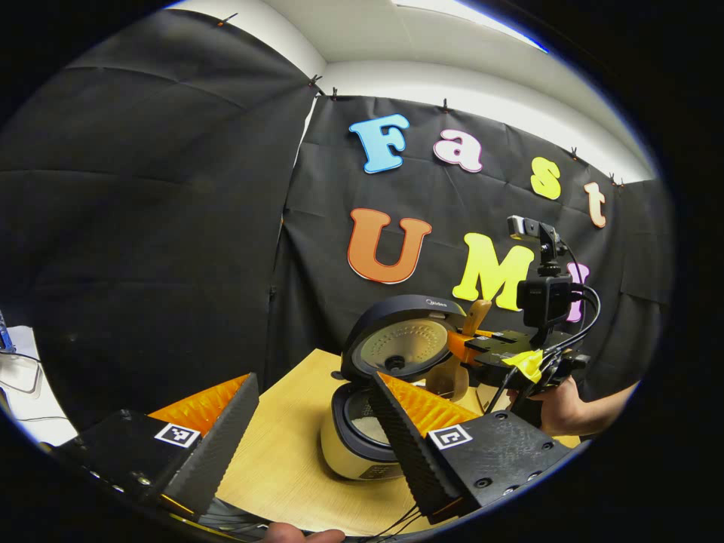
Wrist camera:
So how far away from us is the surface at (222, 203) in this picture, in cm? Roughly 63.3 centimeters
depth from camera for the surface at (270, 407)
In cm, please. Roughly 43.5 centimeters
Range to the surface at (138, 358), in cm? Roughly 42.8 centimeters
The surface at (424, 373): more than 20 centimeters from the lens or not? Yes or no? Yes
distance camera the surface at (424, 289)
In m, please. Roughly 0.891 meters
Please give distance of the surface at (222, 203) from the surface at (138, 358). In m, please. Roughly 0.624 meters
